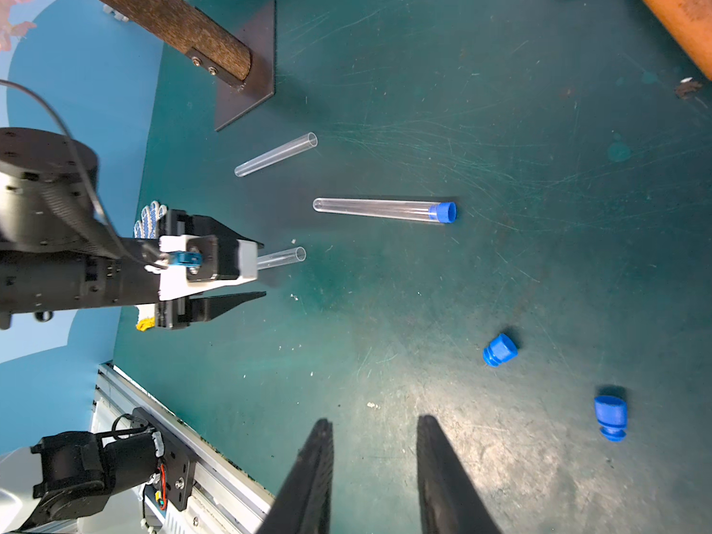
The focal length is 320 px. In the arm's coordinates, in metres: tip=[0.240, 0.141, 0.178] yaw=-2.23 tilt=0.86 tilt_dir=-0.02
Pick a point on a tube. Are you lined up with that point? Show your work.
Tube: at (302, 143)
Spot straight below the gripper: (501, 372)
Error right in the image ≈ -0.205 m
Error up in the image ≈ 0.226 m
Image right, in the arm's axes = (cos(yaw), sin(yaw)) = (cos(-2.23), sin(-2.23)) = (-0.612, -0.790)
Image up, in the arm's axes = (-sin(yaw), cos(yaw)) = (0.790, -0.612)
Move = error right × image right + error up × image up = -0.205 × (-0.612, -0.790) + 0.226 × (0.790, -0.612) = (0.304, 0.024) m
New position = tip + move = (0.240, 0.141) + (0.304, 0.024) = (0.544, 0.165) m
Length of the move = √(0.304² + 0.024²) = 0.305 m
Lined up (within 0.02 m)? 0.305 ≥ 0.02, so no
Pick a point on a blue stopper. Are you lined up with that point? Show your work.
Blue stopper: at (610, 405)
Spot straight below the gripper: (501, 372)
Error right in the image ≈ 0.061 m
Error up in the image ≈ -0.012 m
Image right, in the arm's axes = (cos(yaw), sin(yaw)) = (cos(-2.23), sin(-2.23)) = (-0.612, -0.790)
Image up, in the arm's axes = (-sin(yaw), cos(yaw)) = (0.790, -0.612)
Move = error right × image right + error up × image up = 0.061 × (-0.612, -0.790) + (-0.012) × (0.790, -0.612) = (-0.047, -0.041) m
New position = tip + move = (0.240, 0.141) + (-0.047, -0.041) = (0.193, 0.100) m
Length of the move = √((-0.047)² + (-0.041)²) = 0.062 m
Lined up (within 0.02 m)? 0.062 ≥ 0.02, so no
